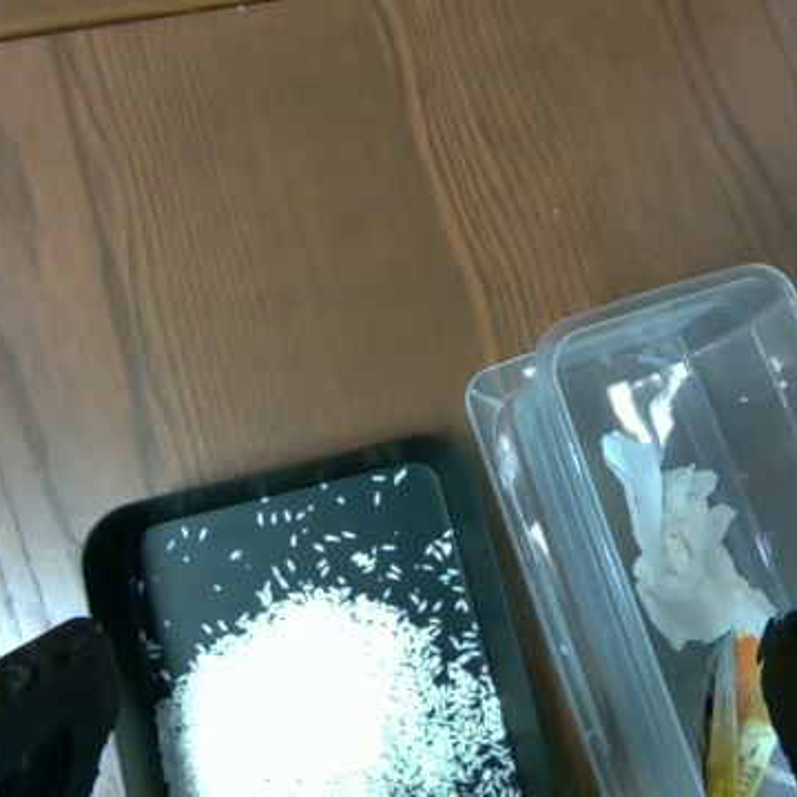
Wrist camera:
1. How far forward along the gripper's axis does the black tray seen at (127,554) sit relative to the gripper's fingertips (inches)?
That'd be 8.7 in.
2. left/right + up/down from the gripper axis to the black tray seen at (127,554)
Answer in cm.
The sideways and vertical offset from the gripper's axis to the black tray seen at (127,554) is 15.5 cm to the left and 15.8 cm down.
